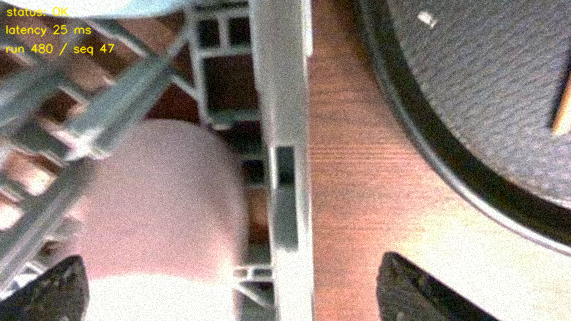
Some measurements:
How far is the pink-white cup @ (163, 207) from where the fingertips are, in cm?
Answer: About 4.7 cm.
